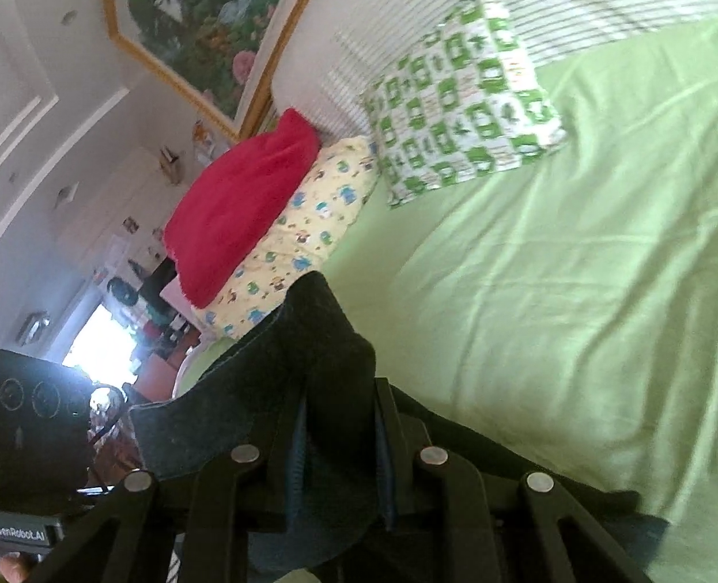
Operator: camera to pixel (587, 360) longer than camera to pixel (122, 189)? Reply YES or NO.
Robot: NO
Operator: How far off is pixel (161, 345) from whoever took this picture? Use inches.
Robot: 101.9 in
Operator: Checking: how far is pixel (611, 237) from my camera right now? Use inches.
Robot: 8.9 in
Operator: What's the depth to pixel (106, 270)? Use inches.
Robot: 99.0 in
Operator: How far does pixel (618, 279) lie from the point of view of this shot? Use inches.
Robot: 8.1 in
